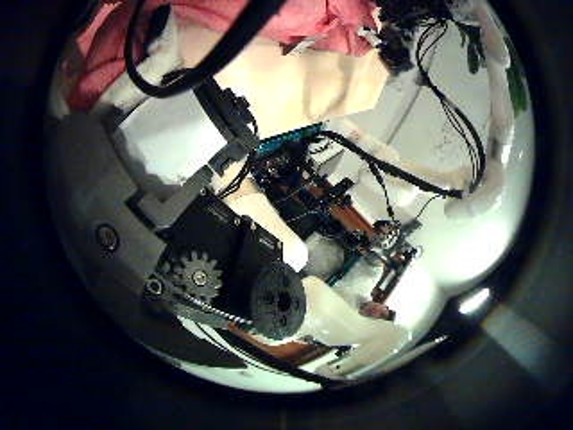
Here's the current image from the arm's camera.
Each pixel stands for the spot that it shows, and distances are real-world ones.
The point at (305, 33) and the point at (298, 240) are 353 millimeters apart.
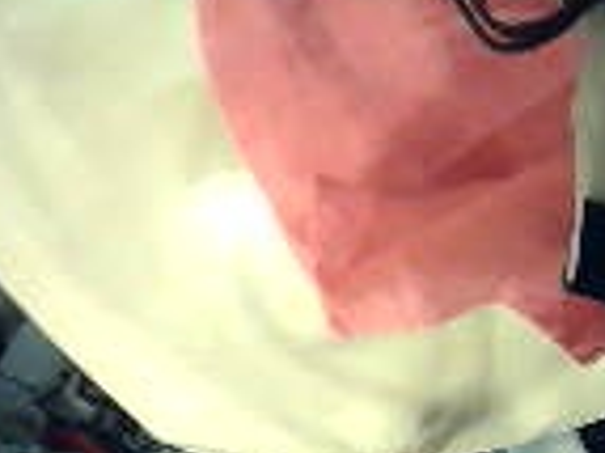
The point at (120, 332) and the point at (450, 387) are 261 millimeters apart.
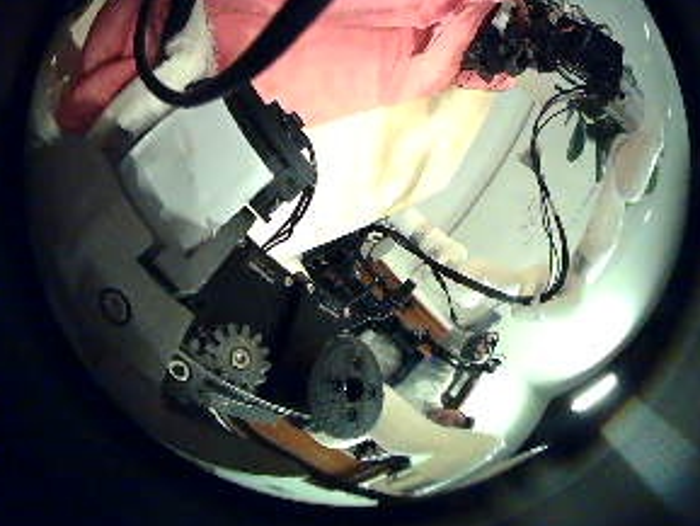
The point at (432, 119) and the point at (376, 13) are 286 millimeters apart.
